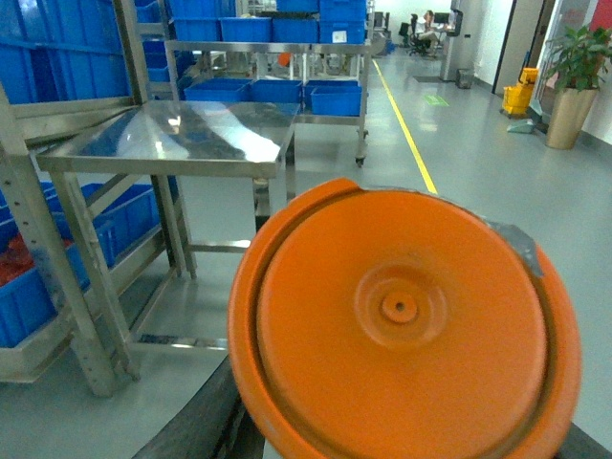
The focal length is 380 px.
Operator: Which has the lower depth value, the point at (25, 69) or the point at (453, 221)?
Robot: The nearer one is the point at (453, 221).
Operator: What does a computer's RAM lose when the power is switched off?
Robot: The data stored in it
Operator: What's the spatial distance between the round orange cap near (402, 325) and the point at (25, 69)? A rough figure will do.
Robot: 1257 mm
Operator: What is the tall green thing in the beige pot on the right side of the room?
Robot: It is a leafy potted plant.
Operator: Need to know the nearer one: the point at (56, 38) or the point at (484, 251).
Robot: The point at (484, 251) is closest.
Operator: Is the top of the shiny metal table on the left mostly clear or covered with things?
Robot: The metal tabletop is mostly clear.
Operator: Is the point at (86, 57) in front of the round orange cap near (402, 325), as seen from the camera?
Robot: nope
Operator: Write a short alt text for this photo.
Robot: A large round orange object close to the camera in a workspace with metal tables, blue bins and a yellow line on the floor.
